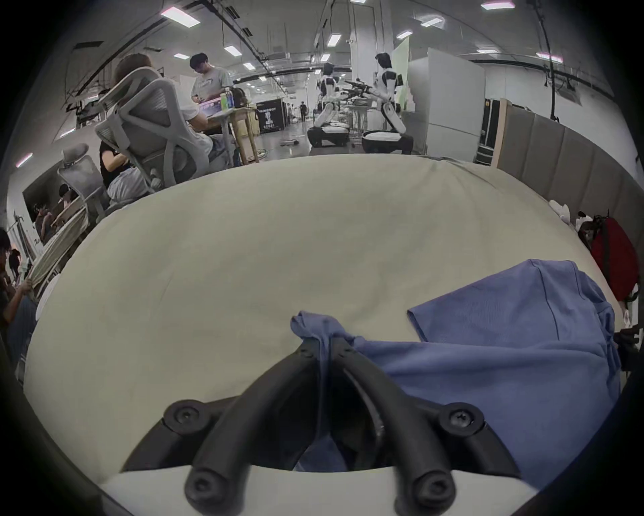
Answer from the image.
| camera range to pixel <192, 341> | 0.136 m |
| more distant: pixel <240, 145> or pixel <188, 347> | pixel <240, 145> |
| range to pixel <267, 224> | 0.267 m |
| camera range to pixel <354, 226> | 0.251 m |
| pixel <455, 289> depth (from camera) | 0.163 m |
